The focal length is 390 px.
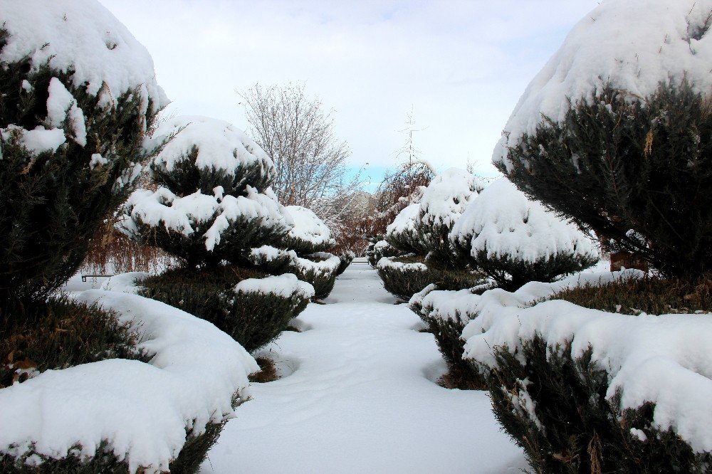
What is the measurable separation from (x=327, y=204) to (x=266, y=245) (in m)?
17.3

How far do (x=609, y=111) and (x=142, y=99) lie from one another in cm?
276

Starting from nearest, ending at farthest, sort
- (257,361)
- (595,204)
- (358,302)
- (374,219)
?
(595,204), (257,361), (358,302), (374,219)

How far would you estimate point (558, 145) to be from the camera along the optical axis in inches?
103

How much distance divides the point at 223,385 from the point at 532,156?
2.56 m

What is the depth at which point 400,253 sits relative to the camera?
15359 millimetres

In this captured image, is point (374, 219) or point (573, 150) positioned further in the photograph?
point (374, 219)

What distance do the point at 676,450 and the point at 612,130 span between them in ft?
5.65

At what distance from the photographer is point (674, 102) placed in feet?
7.12

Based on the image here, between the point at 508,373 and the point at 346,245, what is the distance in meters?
25.0

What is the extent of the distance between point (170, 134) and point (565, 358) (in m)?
2.54

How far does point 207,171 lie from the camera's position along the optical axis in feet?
19.2

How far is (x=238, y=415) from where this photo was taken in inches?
135

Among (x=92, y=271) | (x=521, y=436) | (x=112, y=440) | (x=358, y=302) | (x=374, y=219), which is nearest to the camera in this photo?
(x=112, y=440)

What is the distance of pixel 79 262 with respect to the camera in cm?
237

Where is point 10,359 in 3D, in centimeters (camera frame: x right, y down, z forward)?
(-144, 51, 163)

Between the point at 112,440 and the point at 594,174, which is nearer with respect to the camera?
the point at 112,440

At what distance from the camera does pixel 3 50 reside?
1.80m

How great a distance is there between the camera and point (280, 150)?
21219 mm

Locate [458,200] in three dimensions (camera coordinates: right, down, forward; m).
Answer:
(2.39, -0.86, 9.20)

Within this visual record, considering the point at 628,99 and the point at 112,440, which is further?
the point at 628,99

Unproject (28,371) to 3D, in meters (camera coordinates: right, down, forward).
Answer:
(-1.37, 0.56, 1.64)

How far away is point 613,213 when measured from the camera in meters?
2.80
